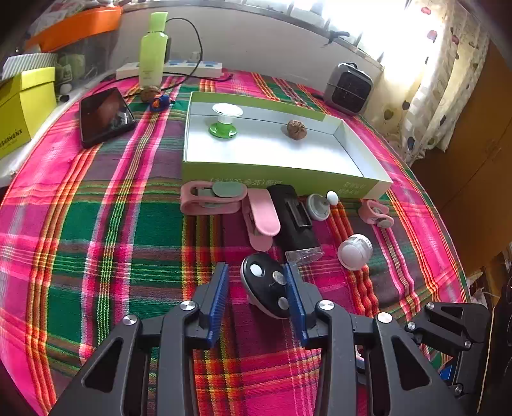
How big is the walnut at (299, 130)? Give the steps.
Actual span ≈ 2.7 cm
Edge pixels: (286, 130), (307, 130)
Apparent span = 307 − 286 = 21 px
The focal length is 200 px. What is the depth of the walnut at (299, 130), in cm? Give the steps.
Distance from the camera = focal length × actual span / apparent span = 200 × 2.7 / 21 = 25.7 cm
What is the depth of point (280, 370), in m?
0.097
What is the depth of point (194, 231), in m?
0.139
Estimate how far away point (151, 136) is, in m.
0.186
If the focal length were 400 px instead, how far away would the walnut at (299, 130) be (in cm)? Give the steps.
Distance from the camera = focal length × actual span / apparent span = 400 × 2.7 / 21 = 51.4 cm
